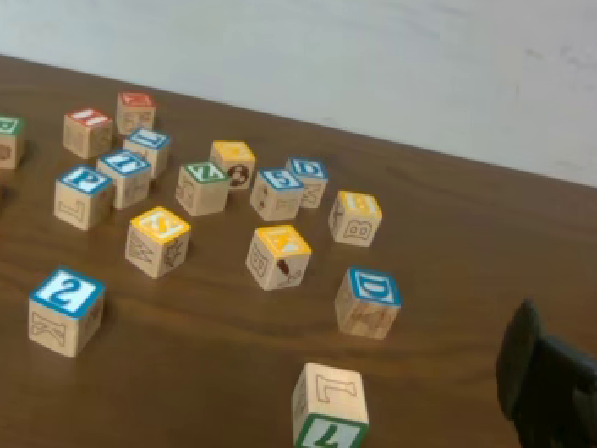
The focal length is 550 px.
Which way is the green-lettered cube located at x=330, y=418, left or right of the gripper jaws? Right
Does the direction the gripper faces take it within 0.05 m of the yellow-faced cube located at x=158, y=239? Nope
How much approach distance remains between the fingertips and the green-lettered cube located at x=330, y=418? ~0.120 m
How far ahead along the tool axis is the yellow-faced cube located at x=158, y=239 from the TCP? ~0.227 m
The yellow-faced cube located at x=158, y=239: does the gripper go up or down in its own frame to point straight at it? Down
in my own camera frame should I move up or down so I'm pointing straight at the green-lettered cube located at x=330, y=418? Down
